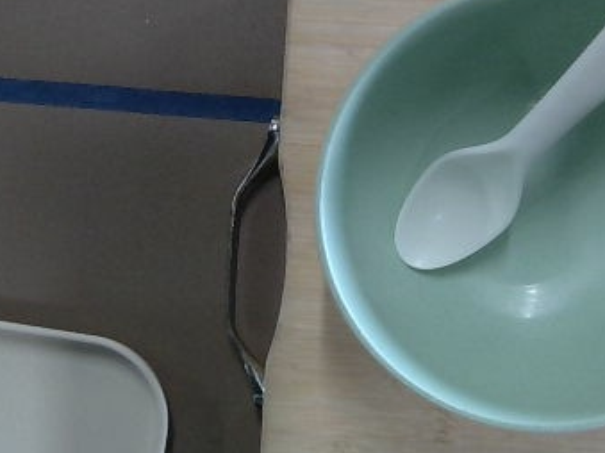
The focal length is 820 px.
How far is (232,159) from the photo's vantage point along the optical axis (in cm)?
34.0

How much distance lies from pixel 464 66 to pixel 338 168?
0.06 meters

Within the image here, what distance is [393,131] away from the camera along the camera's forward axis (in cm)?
27.9

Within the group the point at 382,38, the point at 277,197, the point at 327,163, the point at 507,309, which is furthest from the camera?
the point at 277,197

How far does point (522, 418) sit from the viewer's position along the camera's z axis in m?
0.25

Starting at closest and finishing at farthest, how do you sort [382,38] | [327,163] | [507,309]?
[327,163] → [507,309] → [382,38]

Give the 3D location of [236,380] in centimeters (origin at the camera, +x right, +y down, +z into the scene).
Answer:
(-2.7, 6.4, 34.3)

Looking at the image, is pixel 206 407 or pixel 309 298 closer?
pixel 309 298

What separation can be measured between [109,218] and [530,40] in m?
0.18

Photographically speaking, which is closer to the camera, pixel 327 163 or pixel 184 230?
pixel 327 163

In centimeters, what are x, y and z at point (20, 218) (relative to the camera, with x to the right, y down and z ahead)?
(-11.8, -0.3, 35.0)

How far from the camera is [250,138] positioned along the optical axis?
1.113 ft

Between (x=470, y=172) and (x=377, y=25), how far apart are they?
0.252 feet

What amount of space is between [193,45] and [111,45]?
3.4 cm

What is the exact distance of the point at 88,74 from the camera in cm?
34.5

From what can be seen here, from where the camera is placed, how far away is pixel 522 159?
0.26 meters

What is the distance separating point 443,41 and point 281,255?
118 millimetres

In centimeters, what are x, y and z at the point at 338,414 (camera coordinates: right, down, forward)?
(1.4, 7.4, 32.3)

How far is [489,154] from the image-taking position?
0.27 meters

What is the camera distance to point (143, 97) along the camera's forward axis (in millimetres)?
343

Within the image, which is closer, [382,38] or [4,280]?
[382,38]

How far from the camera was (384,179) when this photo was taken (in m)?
0.28

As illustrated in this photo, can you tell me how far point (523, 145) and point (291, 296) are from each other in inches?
4.39
